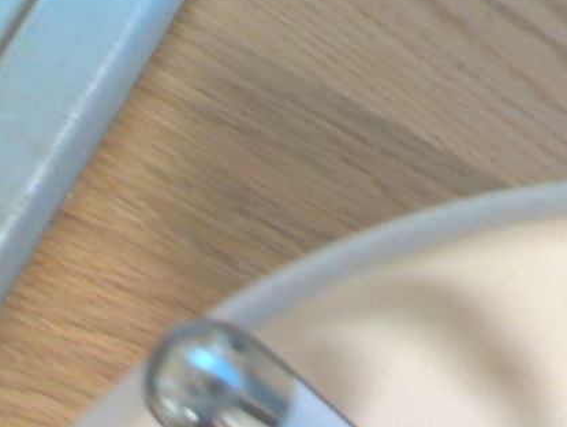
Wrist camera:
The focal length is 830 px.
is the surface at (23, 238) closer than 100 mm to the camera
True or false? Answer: false
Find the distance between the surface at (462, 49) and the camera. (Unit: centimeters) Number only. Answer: 19.1
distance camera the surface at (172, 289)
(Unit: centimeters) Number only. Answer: 18.3
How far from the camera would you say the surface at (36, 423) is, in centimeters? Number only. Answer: 17.9
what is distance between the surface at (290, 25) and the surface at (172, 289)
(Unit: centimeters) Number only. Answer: 6.5
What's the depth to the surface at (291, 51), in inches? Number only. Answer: 7.4
